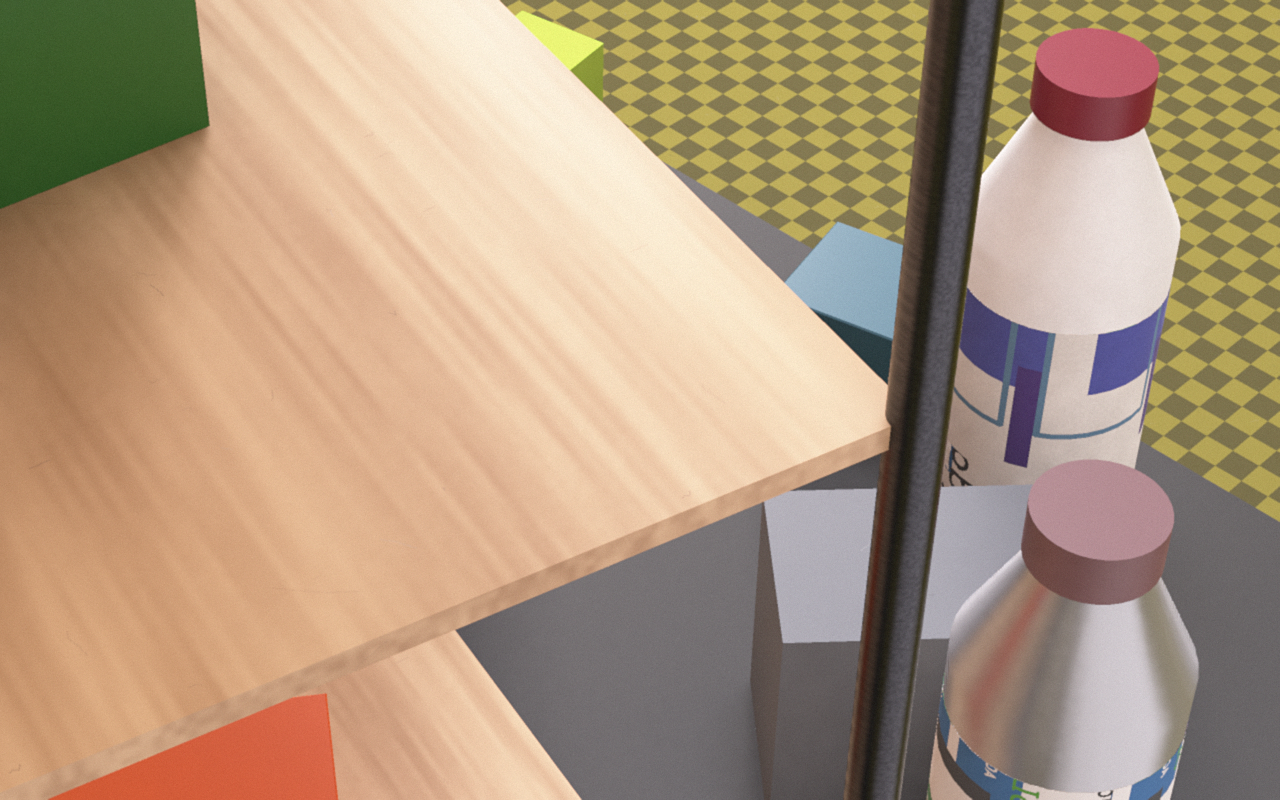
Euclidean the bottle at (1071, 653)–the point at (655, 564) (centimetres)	20.3
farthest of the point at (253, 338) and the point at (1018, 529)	point at (1018, 529)
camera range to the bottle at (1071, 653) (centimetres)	53.7
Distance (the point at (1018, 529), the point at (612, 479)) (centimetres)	23.5
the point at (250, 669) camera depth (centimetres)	38.9
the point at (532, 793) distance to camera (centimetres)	65.2
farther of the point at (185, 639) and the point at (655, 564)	point at (655, 564)
